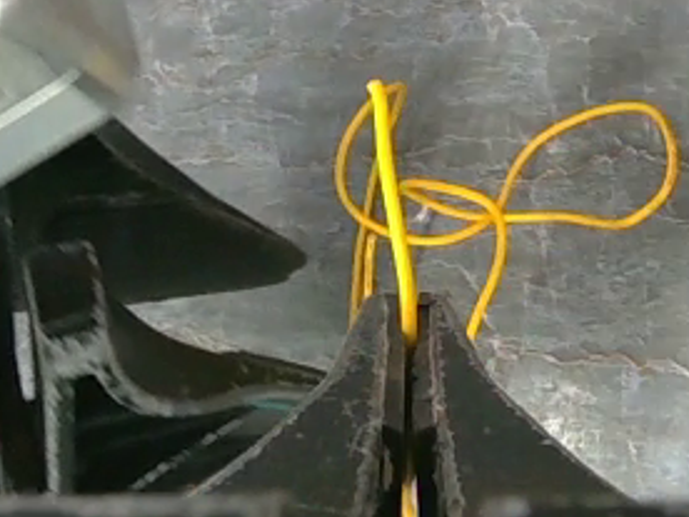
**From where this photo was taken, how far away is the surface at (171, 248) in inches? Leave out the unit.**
9.8

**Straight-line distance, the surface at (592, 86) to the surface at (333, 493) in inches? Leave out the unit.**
7.0

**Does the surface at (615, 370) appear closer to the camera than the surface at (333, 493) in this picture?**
No

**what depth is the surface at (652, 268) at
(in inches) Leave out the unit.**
9.0

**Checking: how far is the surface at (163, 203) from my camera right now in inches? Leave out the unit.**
9.1

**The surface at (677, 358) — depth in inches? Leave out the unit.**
8.8

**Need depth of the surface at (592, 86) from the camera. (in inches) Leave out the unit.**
9.4

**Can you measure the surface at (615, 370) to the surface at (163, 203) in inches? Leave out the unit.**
4.5

